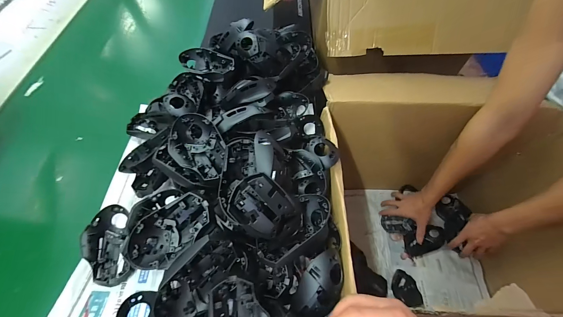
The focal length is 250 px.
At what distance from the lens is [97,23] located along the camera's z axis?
2.631 ft

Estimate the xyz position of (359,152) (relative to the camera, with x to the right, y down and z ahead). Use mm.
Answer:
(226, -19, 723)

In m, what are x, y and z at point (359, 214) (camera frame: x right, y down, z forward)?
(0.245, 0.175, 0.785)

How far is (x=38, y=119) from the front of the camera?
21.77 inches

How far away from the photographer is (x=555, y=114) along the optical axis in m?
0.510

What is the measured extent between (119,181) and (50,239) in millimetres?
146

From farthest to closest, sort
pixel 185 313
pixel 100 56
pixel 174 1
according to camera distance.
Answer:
pixel 174 1
pixel 100 56
pixel 185 313

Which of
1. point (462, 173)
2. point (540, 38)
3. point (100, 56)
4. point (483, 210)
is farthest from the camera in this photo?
point (100, 56)

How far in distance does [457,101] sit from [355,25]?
28.5cm

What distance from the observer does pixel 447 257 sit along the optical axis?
72.1 cm

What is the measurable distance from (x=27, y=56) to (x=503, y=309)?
3.669 ft

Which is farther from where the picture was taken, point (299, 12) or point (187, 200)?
point (299, 12)

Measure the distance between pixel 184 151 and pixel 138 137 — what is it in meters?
0.188

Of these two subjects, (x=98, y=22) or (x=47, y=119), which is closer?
(x=47, y=119)

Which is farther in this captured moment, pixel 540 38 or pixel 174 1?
pixel 174 1

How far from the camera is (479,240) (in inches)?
23.70

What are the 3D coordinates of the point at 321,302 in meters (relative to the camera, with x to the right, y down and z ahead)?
(0.051, 0.182, 0.316)

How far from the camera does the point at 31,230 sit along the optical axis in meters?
0.436

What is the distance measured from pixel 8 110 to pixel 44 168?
0.643 ft

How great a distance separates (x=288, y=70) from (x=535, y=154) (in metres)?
0.593

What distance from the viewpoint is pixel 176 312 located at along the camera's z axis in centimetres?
31.0

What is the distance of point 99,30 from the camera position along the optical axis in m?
0.816

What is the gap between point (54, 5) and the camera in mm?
771
